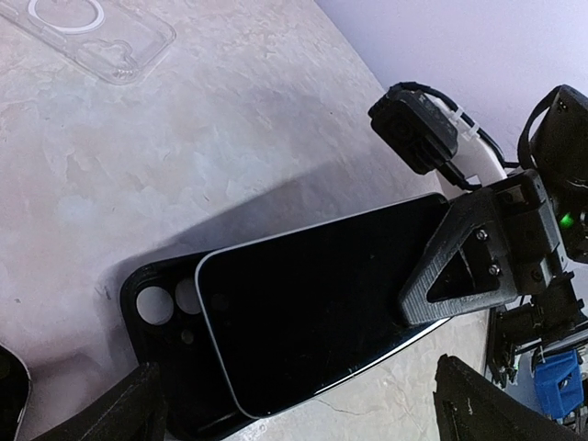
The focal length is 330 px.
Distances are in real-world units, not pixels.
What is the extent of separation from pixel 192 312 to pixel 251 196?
84 mm

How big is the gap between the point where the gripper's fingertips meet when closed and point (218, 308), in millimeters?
41

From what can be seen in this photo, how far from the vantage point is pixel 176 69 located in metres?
0.192

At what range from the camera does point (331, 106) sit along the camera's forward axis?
1.095 feet

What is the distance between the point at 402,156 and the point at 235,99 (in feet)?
0.405

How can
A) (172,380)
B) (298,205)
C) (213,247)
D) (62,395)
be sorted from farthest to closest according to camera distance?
(298,205) > (213,247) > (172,380) > (62,395)

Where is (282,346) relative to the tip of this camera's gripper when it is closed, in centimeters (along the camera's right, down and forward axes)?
(-0.6, -0.2, 2.6)

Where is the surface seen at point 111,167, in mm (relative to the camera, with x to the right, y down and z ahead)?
(-85, -25, 134)

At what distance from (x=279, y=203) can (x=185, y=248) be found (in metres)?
0.077

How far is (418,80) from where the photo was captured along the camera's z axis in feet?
1.849

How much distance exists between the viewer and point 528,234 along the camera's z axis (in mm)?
146

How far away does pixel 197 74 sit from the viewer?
0.205 m

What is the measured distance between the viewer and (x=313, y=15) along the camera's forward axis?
48.1cm

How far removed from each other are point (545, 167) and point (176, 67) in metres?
0.257

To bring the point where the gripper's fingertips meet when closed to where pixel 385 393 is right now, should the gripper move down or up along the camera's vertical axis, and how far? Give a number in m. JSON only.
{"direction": "down", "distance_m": 0.067}

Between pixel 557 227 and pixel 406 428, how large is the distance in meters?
0.170

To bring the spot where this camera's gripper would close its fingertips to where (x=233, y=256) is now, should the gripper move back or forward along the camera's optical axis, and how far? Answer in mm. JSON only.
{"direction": "forward", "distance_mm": 30}

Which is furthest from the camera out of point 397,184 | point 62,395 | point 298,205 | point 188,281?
point 397,184

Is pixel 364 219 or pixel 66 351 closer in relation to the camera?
pixel 66 351

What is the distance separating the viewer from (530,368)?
0.543 m

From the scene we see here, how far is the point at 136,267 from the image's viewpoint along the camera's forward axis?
12.4 cm

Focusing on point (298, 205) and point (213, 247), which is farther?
point (298, 205)

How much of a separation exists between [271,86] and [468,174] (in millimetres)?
175

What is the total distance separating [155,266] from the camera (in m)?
0.122

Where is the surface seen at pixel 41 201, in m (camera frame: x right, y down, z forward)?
(-0.103, -0.008, 0.104)

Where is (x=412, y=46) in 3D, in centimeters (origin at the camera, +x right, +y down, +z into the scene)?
(23.1, -34.2, 54.5)
